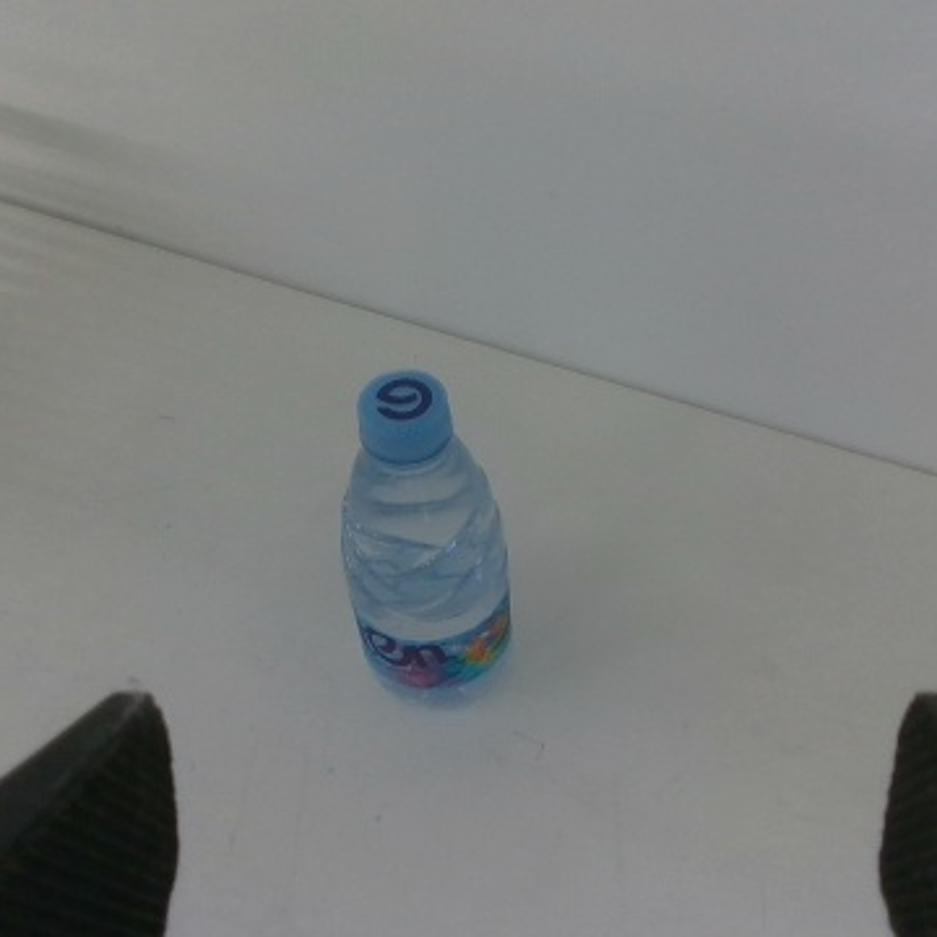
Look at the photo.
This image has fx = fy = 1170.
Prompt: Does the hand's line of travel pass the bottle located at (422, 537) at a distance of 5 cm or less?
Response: nope

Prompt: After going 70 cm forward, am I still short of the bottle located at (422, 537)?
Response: nope

